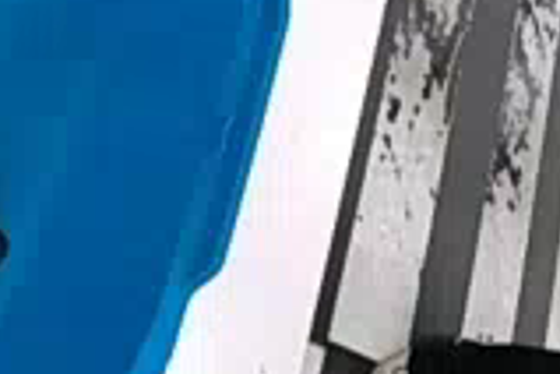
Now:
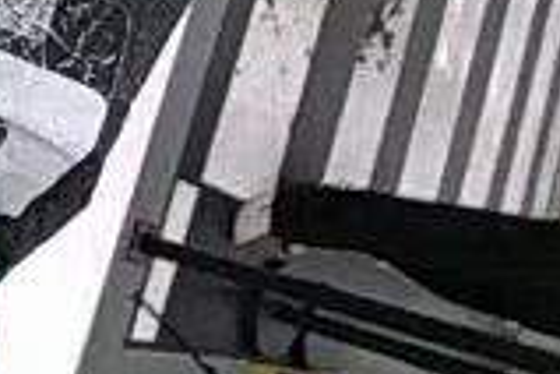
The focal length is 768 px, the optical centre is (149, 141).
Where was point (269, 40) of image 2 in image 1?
[390, 181]
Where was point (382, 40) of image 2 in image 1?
[509, 177]
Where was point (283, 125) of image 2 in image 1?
[413, 273]
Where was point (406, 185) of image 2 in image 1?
[555, 336]
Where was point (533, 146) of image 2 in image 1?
out of view
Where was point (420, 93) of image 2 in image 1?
[558, 233]
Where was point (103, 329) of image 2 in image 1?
out of view
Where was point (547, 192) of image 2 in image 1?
out of view
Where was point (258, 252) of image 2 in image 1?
out of view
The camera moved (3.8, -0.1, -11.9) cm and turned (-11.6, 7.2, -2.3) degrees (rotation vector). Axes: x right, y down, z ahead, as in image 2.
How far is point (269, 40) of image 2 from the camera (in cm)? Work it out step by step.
Match in image 1: (390, 181)
Lens distortion: small
Without the rotation = (390, 181) rotated by (11.6, -7.2, 2.3) degrees = (290, 33)
Disparity in x = 290 − 269 = 21 px
Pixels from centre = 290 − 149 = 141 px
Depth = (focal length × move right − pixels from centre × move ahead) / disparity = (768 × 3.8 − 141 × (-11.9)) / 21 = (2918.4 − (-1677.9)) / 21 = 4596.3 / 21 = 218.9 cm
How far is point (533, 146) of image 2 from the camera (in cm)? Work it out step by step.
Match in image 1: out of view, so can't triangulate
Depth ≈ 499.8 cm
